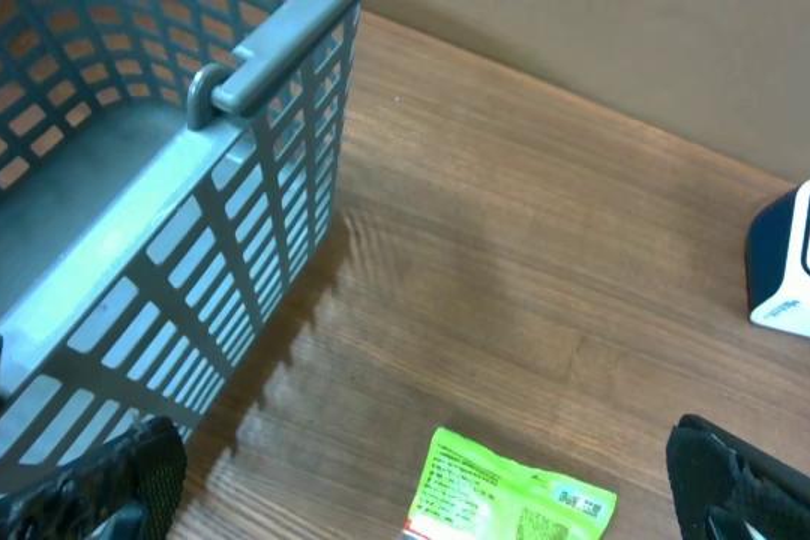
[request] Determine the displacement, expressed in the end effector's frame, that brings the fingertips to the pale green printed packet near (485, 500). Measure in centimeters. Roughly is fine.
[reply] right 4 cm, down 22 cm, forward 17 cm
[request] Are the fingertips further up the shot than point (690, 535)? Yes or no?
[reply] yes
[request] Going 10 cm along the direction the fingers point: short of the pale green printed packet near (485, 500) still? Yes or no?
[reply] yes
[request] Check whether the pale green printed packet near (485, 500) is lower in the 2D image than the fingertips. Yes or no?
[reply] yes
